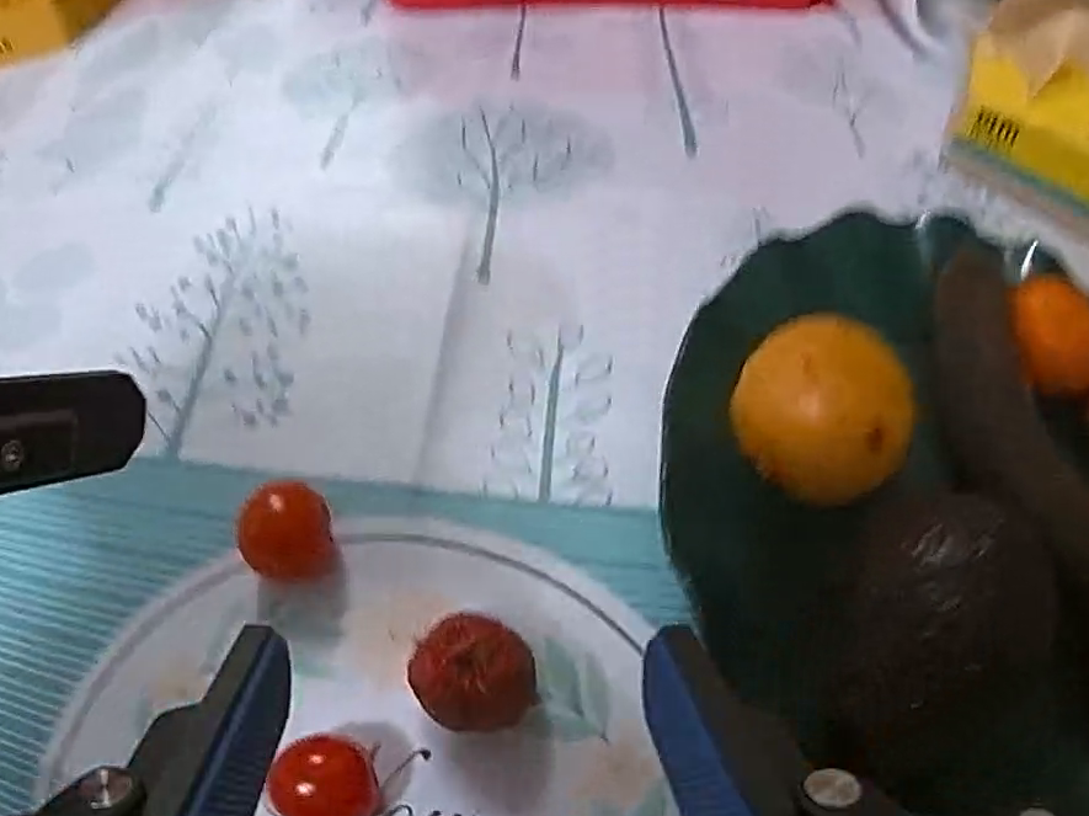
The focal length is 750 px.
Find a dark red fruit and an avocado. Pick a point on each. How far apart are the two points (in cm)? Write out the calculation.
Dark red fruit: pixel (470, 668), depth: about 17.4 cm
Avocado: pixel (943, 619), depth: about 13.9 cm
Difference in the image plane: about 10.5 cm
Depth difference = 17.4 - 13.9 = 3.5 cm
Distance = sqrt(difference in the image plane^2 + depth difference^2) = sqrt(10.5^2 + 3.5^2) = 11.1 cm
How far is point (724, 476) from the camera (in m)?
0.200
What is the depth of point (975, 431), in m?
0.188
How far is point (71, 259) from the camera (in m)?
0.308
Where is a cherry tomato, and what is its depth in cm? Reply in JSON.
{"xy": [284, 529], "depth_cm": 20.1}
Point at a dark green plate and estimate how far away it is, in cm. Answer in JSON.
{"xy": [720, 336], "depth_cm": 22.1}
